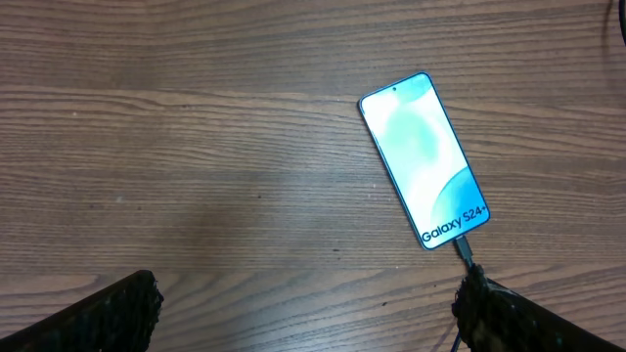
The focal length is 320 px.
The charger near [465, 248] is how far from the camera? Answer in cm. No need to be exact. Number only.
Answer:
31
Tell me if pixel [157, 40] is beyond 69 cm from the camera.
Answer:
No.
How far away from the viewer does pixel [288, 273] sit? Answer in cm. No need to be exact. Number only.
Answer:
29
